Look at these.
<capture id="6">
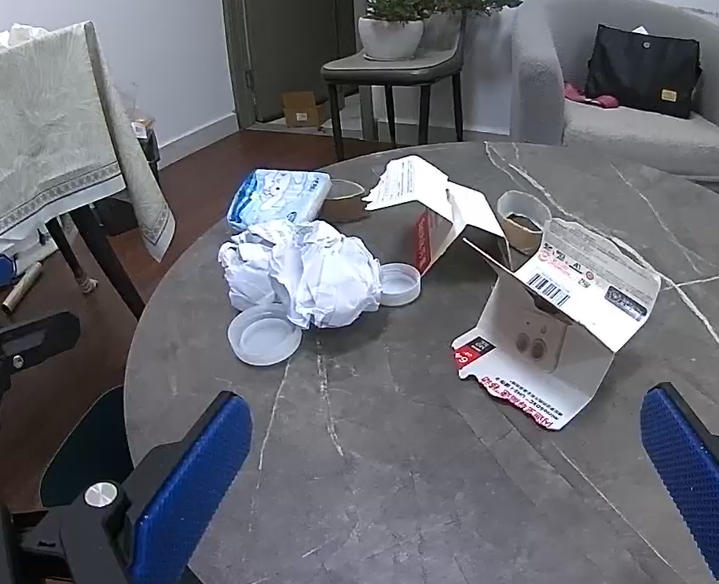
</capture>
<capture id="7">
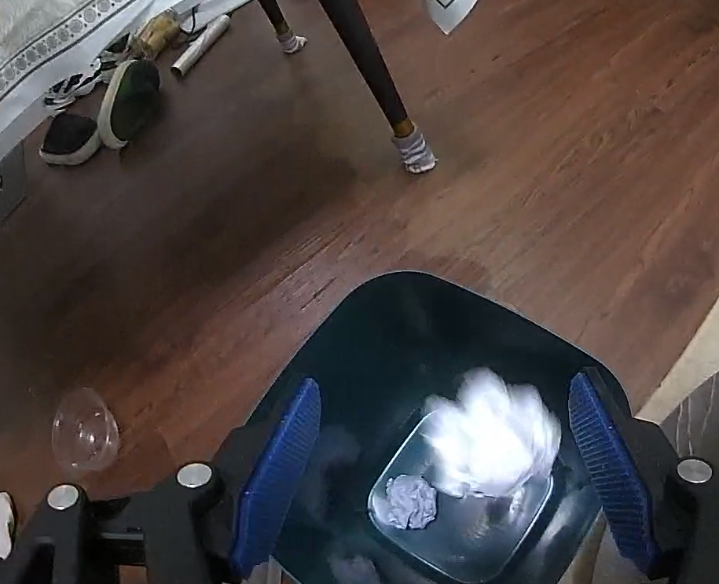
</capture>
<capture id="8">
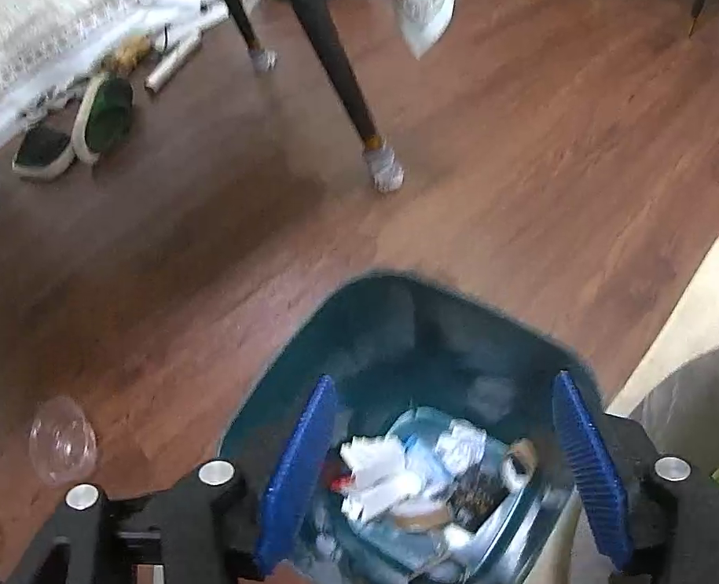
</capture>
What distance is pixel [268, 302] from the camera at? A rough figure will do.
Seen from the camera, pixel [268, 302] lies at a depth of 72cm.
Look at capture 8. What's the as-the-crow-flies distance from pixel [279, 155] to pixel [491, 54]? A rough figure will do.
Going straight from pixel [279, 155] to pixel [491, 54] covers 52cm.
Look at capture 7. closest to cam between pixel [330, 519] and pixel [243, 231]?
Of pixel [330, 519] and pixel [243, 231], nearest the camera position is pixel [330, 519].
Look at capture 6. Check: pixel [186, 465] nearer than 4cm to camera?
no
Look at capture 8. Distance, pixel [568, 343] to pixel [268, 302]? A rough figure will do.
Taking depth into account, pixel [568, 343] and pixel [268, 302] are 43cm apart.
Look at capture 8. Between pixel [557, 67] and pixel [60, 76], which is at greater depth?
Ranking pixel [557, 67] and pixel [60, 76] by depth, the farther comes out as pixel [557, 67].
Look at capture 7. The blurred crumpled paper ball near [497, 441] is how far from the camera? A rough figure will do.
Relative to the camera, the blurred crumpled paper ball near [497, 441] sits at a depth of 49cm.
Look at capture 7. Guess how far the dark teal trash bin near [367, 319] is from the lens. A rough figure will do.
Relative to the camera, the dark teal trash bin near [367, 319] sits at a depth of 37cm.
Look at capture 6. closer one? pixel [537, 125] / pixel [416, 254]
The nearer to the camera, of pixel [537, 125] and pixel [416, 254], is pixel [416, 254].
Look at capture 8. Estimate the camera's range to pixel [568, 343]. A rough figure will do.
Measured from the camera, pixel [568, 343] is 60cm away.
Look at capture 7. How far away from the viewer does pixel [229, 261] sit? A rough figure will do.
The depth at pixel [229, 261] is 77cm.
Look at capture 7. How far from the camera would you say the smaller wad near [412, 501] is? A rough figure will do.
In camera coordinates, the smaller wad near [412, 501] has a depth of 50cm.
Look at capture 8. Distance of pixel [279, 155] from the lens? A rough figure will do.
The camera's distance to pixel [279, 155] comes out to 89cm.
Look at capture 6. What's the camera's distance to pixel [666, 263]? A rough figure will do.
Relative to the camera, pixel [666, 263] sits at a depth of 27cm.
